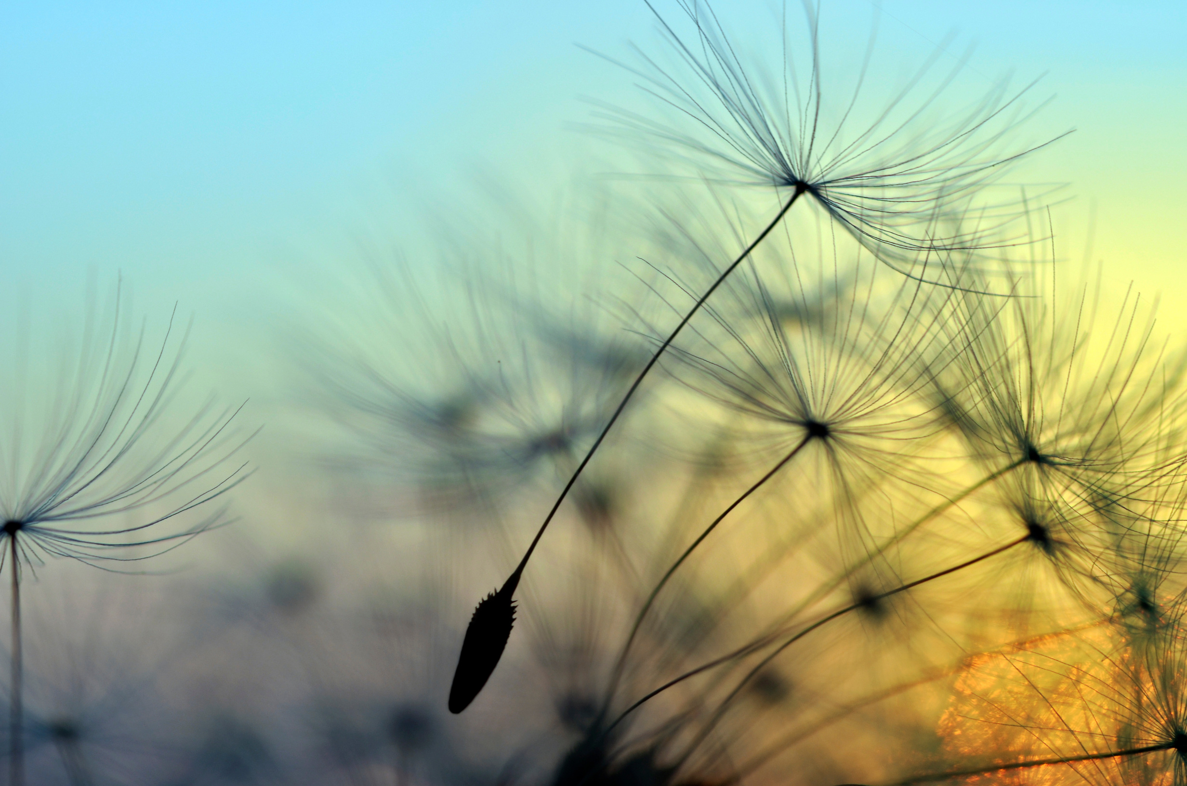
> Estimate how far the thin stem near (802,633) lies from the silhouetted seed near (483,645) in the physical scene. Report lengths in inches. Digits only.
0.4
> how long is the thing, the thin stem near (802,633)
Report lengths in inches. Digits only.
0.5
